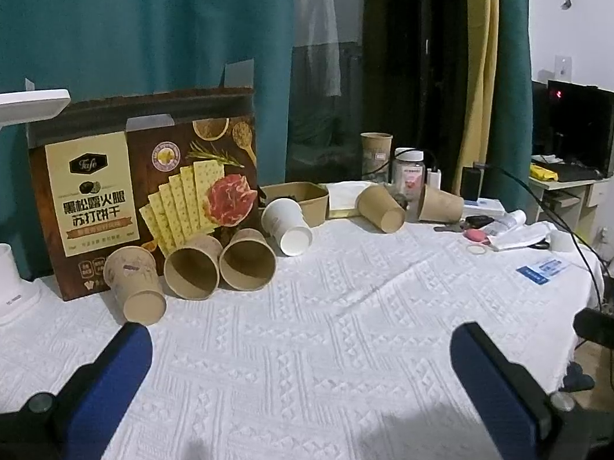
Operator: With two side-by-side cameras at this spot, which would have the bigger pixel offset between views: the brown paper cup at (247, 262) or the jar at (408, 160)?
Robot: the brown paper cup
Operator: Looking from the camera, should the label 'the jar is on the right of the white cup at (282, 217)' be rejected?
Robot: no
Operator: In the camera image, which one lacks the other on its left side: the jar or the white cup at (282, 217)?
Robot: the white cup
